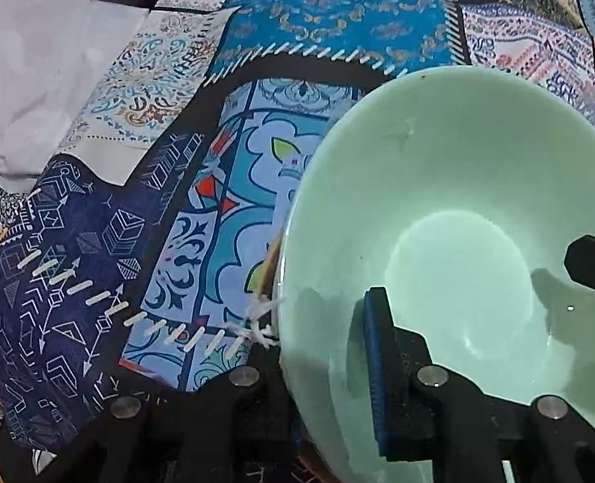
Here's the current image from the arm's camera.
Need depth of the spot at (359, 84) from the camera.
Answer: The camera is 0.242 m from the spot at (359, 84).
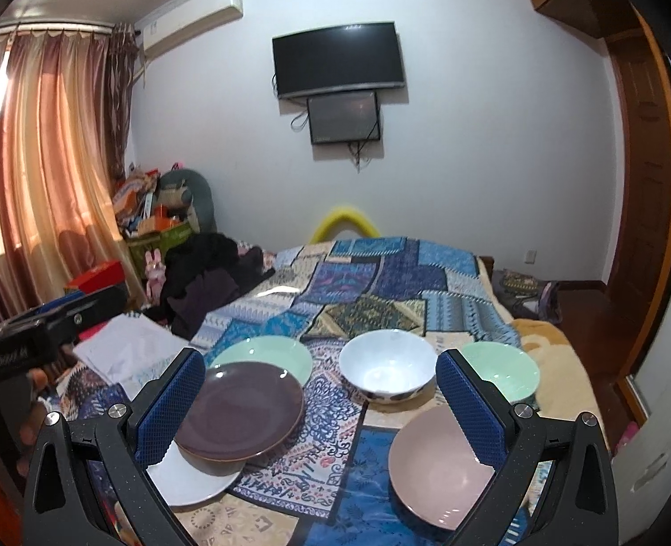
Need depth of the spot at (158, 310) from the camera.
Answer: The camera is 0.886 m from the spot at (158, 310).
